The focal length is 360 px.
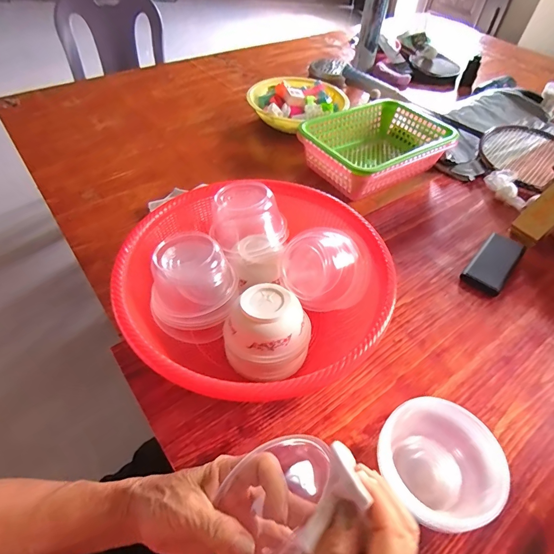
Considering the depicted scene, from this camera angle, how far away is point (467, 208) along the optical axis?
29.69 inches

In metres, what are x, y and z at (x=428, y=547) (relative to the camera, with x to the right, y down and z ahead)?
(0.157, 0.280, 0.378)

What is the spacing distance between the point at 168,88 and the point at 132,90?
0.104 m

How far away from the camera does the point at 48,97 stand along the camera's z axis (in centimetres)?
98.8

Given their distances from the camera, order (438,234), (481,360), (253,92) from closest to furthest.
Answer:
(481,360), (438,234), (253,92)

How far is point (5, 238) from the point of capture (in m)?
1.356

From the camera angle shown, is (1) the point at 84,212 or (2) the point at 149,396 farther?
(1) the point at 84,212

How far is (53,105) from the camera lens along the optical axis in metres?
0.954

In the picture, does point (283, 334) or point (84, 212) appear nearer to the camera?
point (283, 334)

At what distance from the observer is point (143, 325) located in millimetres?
483

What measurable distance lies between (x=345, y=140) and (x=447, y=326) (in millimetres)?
515

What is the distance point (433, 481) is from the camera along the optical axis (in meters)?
0.406

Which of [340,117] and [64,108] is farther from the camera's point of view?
[64,108]

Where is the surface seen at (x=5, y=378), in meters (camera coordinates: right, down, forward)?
(-0.768, 0.286, 1.031)

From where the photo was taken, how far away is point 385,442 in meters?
0.374

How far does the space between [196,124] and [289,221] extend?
0.554 meters

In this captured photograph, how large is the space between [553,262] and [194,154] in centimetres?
76.0

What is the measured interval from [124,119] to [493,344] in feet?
3.087

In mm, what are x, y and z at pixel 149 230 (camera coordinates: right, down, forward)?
(-179, -65, 512)

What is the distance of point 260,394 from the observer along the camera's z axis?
0.357 meters

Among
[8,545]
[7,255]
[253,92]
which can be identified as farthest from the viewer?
[7,255]

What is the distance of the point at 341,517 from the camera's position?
0.756ft

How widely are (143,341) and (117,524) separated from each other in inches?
6.36
